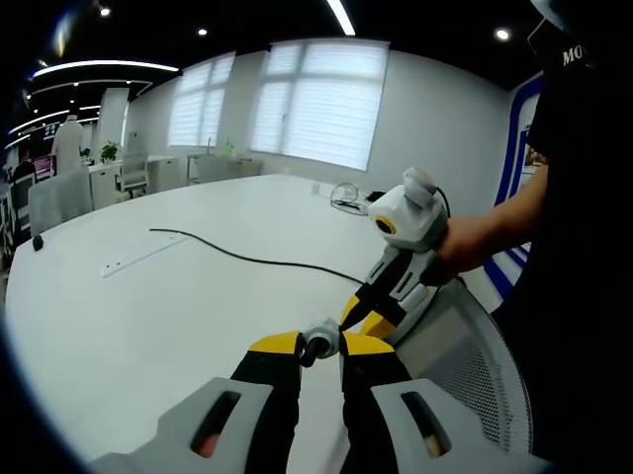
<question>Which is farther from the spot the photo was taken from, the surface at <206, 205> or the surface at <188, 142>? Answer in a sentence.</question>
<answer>It would be the surface at <188, 142>.</answer>
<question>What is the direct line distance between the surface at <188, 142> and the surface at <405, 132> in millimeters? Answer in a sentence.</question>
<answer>I'd say 3866 millimeters.</answer>
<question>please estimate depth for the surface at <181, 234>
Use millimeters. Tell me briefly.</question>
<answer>553 millimeters, roughly.</answer>
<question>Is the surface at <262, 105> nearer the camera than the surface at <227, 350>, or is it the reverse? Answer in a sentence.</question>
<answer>The closer one is the surface at <227, 350>.</answer>
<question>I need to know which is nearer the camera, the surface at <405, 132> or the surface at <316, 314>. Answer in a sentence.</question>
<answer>It's the surface at <316, 314>.</answer>
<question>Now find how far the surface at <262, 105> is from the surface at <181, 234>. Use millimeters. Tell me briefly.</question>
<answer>About 2806 millimeters, straight-line.</answer>
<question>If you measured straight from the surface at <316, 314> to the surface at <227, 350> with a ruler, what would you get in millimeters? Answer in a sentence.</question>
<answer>That's roughly 181 millimeters.</answer>
